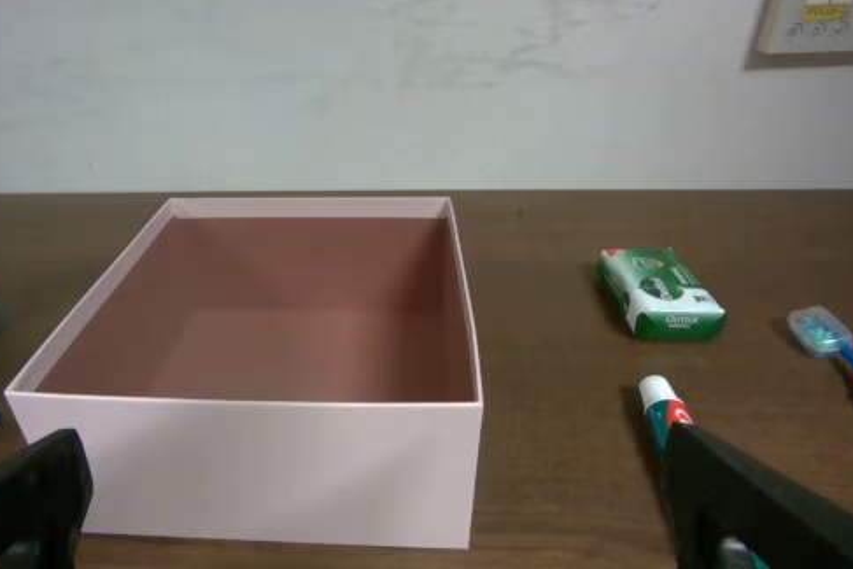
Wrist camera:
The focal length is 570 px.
Operator: How long is a straight line from the fingertips to the toothbrush located at (818, 331)?
(a) 16.1 inches (b) 27.3 inches
Robot: (a) 16.1 inches
